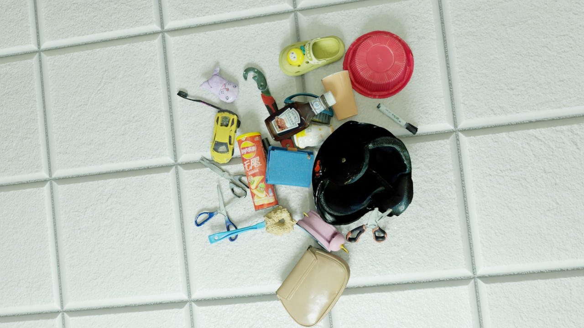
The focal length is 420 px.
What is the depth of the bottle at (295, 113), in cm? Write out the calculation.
Edge pixels: (269, 133), (332, 94)
Real span ≈ 19.9 cm
Span in the image = √((332 - 269)² + (133 - 94)²) = 74 px
Depth = focal length × real span / span in the image = 420 × 19.9 / 74 = 112.9 cm
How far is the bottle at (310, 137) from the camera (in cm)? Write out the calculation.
Edge pixels: (296, 147), (332, 125)
Real span ≈ 11.6 cm
Span in the image = √((332 - 296)² + (147 - 125)²) = 42 px
Depth = focal length × real span / span in the image = 420 × 11.6 / 42 = 116.0 cm
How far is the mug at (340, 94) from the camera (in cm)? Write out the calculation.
Edge pixels: (333, 73), (348, 118)
Real span ≈ 12.9 cm
Span in the image = √((348 - 333)² + (118 - 73)²) = 47 px
Depth = focal length × real span / span in the image = 420 × 12.9 / 47 = 115.3 cm
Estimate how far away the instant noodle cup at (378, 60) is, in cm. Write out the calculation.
Edge pixels: (343, 64), (414, 64)
Real span ≈ 19.4 cm
Span in the image = 414 - 343 = 71 px
Depth = focal length × real span / span in the image = 420 × 19.4 / 71 = 114.8 cm
